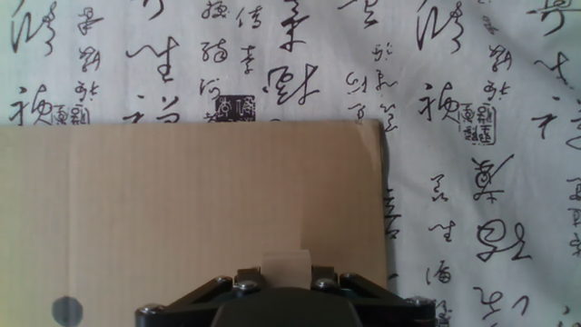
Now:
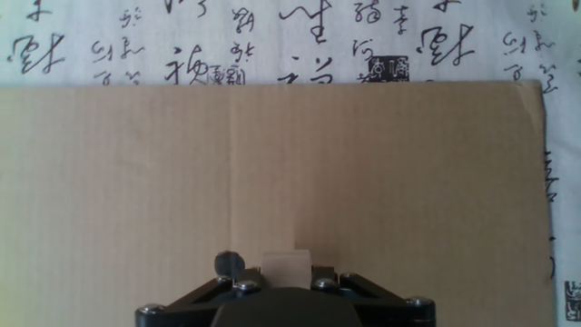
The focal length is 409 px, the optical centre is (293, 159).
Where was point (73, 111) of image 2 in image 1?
out of view
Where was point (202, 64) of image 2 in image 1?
[47, 104]
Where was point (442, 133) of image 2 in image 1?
[284, 171]
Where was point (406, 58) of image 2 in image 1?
[252, 97]
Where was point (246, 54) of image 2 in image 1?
[90, 93]
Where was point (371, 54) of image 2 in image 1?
[218, 93]
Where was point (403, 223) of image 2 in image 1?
[244, 262]
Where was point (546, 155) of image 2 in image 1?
[388, 192]
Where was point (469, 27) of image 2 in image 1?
[314, 67]
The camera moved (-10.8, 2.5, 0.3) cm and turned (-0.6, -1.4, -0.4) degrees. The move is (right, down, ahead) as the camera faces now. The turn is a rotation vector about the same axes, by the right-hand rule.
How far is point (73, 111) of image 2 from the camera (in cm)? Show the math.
In image 1: out of view, so can't triangulate
Estimated depth ≈ 30.2 cm
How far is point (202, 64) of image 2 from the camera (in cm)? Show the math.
In image 1: (47, 104)
Lens distortion: small
Without the rotation = (47, 104) rotated by (0.6, 1.4, 0.4) degrees = (60, 99)
Parallax in x = 60 − 202 = -142 px
Pixels from centre = 60 − 293 = -233 px
Depth = (focal length × move right − pixels from centre × move ahead) ÷ parallax = (409 × (-10.8) − (-233) × 0.3) ÷ (-142) = (-4417.2 − (-69.9)) ÷ (-142) = -4347.3 ÷ (-142) = 30.6 cm
